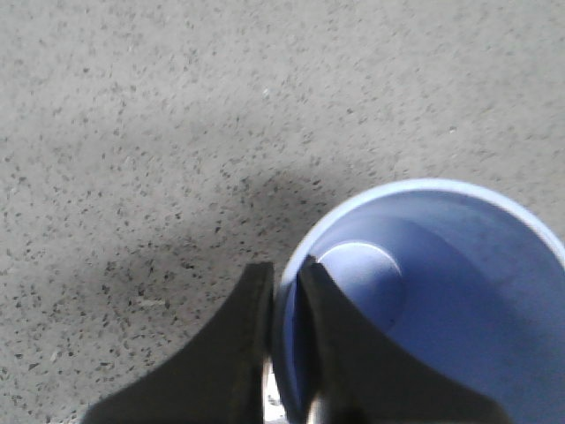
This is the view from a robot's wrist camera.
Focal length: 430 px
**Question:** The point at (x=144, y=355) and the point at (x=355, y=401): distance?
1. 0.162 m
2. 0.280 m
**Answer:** 1

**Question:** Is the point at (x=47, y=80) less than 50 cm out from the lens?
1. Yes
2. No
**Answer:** 1

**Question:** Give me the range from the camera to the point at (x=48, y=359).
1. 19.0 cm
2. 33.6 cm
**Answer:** 1

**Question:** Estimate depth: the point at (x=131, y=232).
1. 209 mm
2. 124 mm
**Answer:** 1

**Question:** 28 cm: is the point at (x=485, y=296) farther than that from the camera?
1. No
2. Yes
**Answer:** 1

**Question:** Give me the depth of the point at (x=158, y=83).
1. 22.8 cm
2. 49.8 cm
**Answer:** 1

